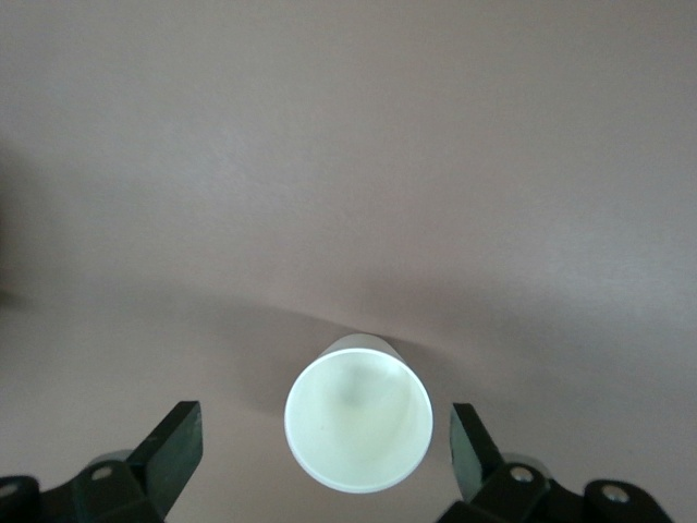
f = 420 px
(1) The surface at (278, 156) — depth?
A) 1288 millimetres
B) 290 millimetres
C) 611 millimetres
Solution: B
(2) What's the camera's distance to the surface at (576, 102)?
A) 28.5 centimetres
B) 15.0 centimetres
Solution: A
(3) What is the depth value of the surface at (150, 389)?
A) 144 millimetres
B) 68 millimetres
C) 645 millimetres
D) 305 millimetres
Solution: D
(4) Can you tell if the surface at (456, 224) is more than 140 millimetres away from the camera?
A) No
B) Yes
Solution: B
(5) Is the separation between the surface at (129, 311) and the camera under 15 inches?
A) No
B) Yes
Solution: B
